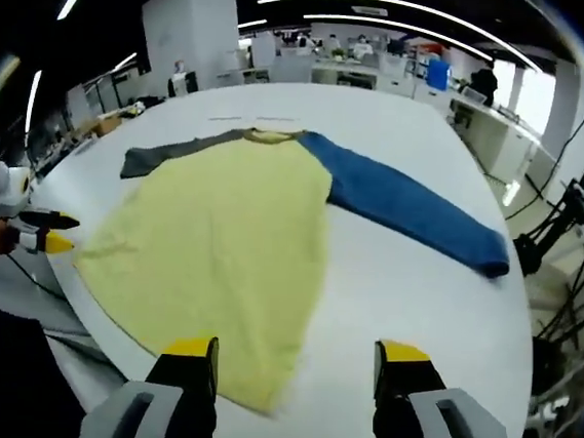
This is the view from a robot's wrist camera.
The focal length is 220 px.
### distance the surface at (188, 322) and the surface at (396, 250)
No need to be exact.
22 cm

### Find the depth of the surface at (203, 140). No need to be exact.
44 cm

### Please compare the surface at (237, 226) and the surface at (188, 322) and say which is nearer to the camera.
The surface at (188, 322)

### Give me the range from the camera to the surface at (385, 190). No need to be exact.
28 cm

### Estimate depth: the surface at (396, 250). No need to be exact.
21 cm

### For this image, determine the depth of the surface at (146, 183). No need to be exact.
33 cm

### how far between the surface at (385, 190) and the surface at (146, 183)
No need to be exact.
40 cm

